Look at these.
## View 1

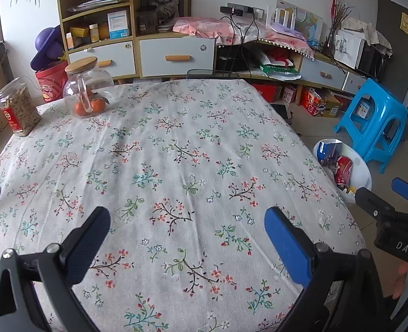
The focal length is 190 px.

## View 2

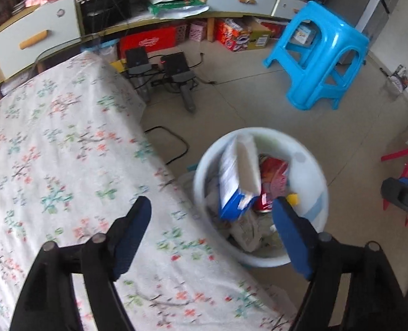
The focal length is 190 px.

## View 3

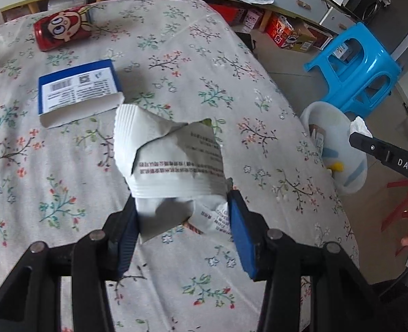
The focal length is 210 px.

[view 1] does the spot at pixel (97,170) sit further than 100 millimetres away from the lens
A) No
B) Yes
B
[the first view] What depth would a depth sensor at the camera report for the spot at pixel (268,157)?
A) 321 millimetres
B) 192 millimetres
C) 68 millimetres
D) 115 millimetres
A
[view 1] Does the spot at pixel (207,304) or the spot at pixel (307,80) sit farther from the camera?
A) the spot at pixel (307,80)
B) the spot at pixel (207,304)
A
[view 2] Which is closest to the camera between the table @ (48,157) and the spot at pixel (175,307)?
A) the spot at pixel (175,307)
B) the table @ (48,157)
A
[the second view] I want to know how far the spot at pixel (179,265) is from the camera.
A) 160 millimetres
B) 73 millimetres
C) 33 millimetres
A
